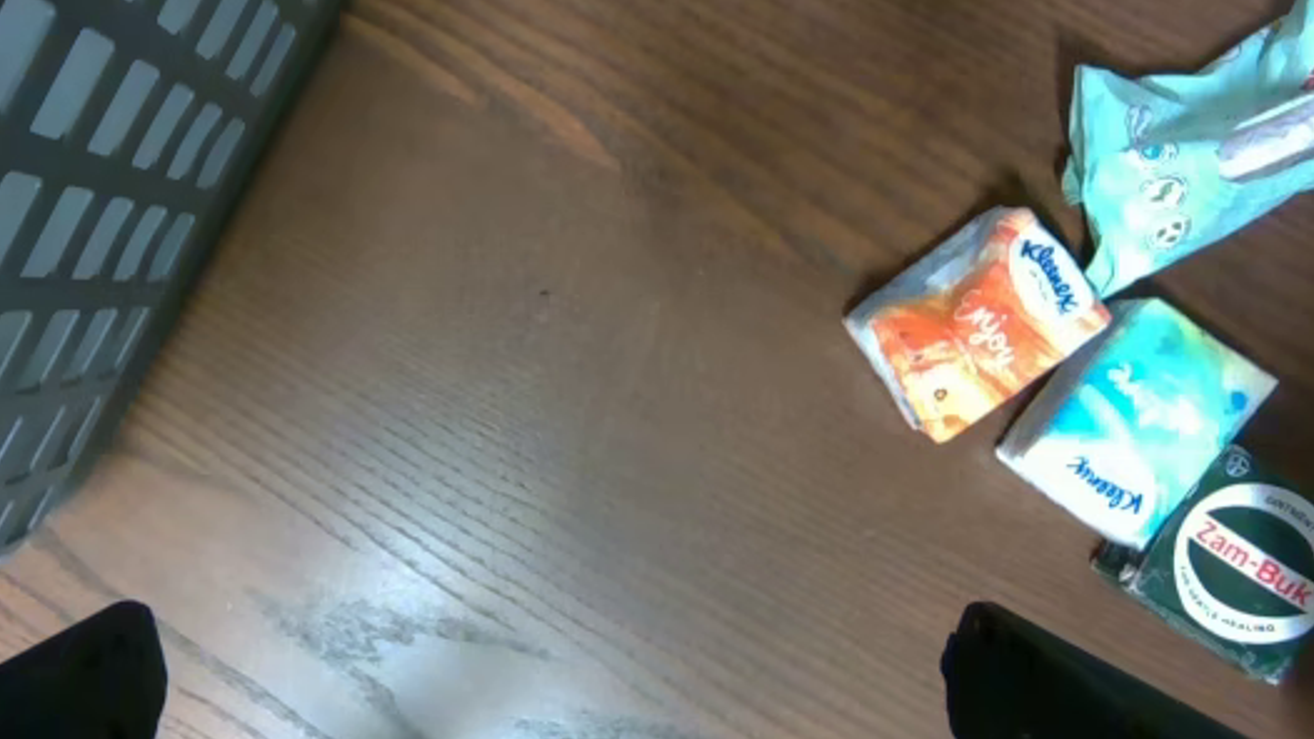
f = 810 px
Prompt: How far into the scene is the green packet seen at (1230, 575), counting from the camera?
Response: 27.7 cm.

Prompt: How wide is the orange packet seen at (985, 313) from the gripper's point of view?
Response: 7.4 cm.

Prompt: I'd like to know the width of the teal Kleenex pack seen at (1135, 415).
Response: 7.5 cm.

